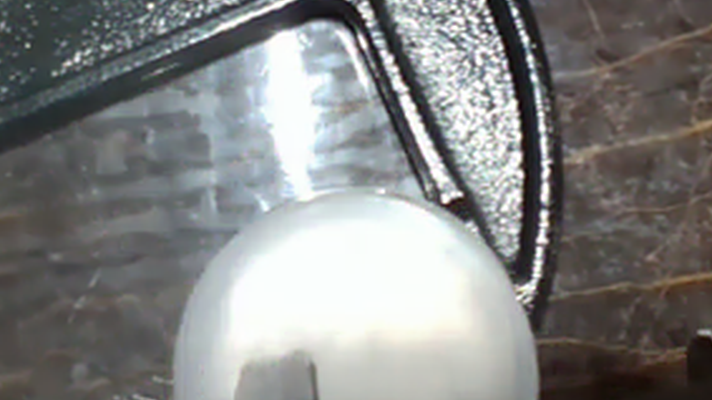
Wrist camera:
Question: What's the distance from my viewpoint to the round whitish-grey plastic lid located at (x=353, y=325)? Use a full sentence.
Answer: Judging by eye, the round whitish-grey plastic lid located at (x=353, y=325) is 8.2 inches from the camera.

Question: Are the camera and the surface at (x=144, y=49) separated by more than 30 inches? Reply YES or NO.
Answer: NO

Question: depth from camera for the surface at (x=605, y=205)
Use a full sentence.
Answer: From where the picture was taken, the surface at (x=605, y=205) is about 11.7 inches away.

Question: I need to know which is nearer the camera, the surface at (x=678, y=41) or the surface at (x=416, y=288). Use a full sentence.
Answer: The nearer to the camera, of the surface at (x=678, y=41) and the surface at (x=416, y=288), is the surface at (x=416, y=288).

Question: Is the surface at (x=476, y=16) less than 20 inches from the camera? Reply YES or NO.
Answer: YES

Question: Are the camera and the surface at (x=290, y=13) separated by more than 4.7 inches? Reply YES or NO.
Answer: YES

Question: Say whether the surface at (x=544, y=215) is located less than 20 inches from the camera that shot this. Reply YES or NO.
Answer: YES

